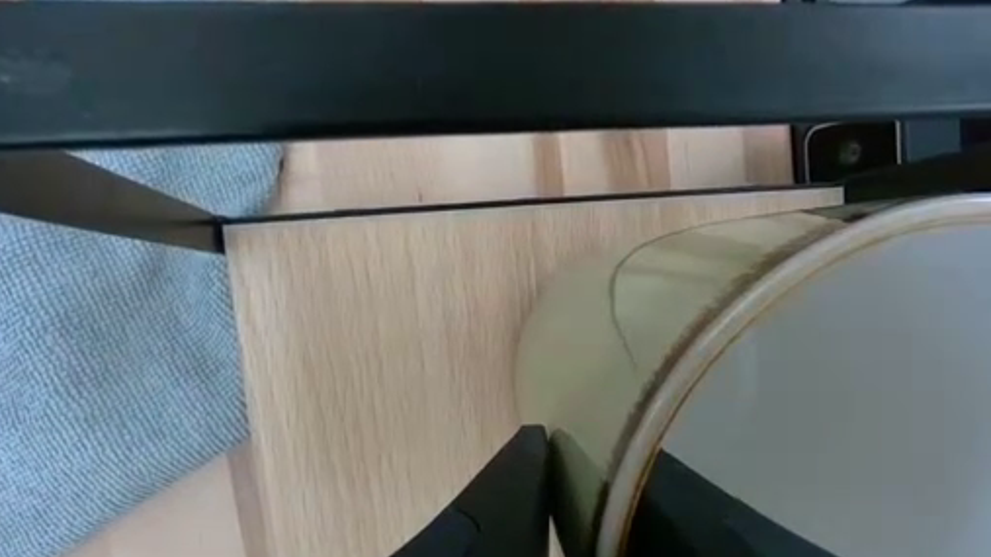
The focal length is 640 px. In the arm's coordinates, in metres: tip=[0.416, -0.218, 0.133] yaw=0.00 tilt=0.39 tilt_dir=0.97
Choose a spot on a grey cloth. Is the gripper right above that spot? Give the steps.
Grey cloth: at (61, 368)
Spot straight below the gripper: (481, 394)
Error right in the image ~ -0.129 m
Error up in the image ~ 0.009 m
Image right, in the arm's axes = (cos(yaw), sin(yaw)) = (cos(0.00), sin(0.00)) = (1.000, 0.000)
Image up, in the arm's axes = (-sin(yaw), cos(yaw)) = (0.000, 1.000)
Move = error right * image right + error up * image up = -0.129 * (1.000, 0.000) + 0.009 * (0.000, 1.000) = (-0.129, 0.009) m
New position = tip + move = (0.416, -0.218) + (-0.129, 0.009) = (0.287, -0.209) m
Length of the move = sqrt((-0.129)**2 + 0.009**2) = 0.129 m
Lined up (within 0.02 m)? 0.129 >= 0.02, so no
